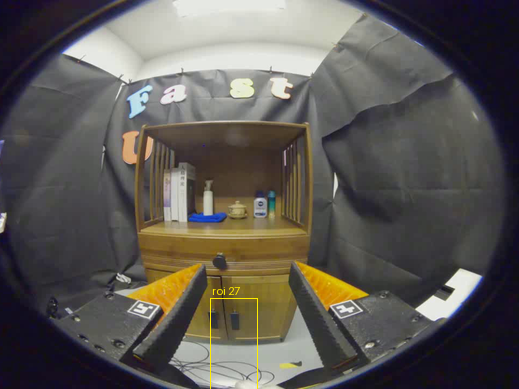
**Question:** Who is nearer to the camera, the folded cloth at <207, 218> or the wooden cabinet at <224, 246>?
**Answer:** Should be the wooden cabinet.

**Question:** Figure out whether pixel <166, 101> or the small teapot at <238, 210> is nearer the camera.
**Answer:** The small teapot at <238, 210> is in front.

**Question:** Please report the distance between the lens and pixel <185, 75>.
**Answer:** Its depth is about 43.0 inches.

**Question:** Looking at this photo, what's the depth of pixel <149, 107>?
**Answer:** Estimated at 40.6 inches.

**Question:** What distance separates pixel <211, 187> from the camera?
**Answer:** Somewhere near 32.1 inches.

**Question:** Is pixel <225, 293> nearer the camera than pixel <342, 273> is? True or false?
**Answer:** true

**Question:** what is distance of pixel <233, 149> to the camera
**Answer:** I'd say 31.7 inches.

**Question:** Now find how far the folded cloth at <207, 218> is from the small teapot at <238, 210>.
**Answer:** I'd say 5.7 inches.

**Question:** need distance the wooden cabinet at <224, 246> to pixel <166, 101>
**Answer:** Straight line: 53.4 inches.

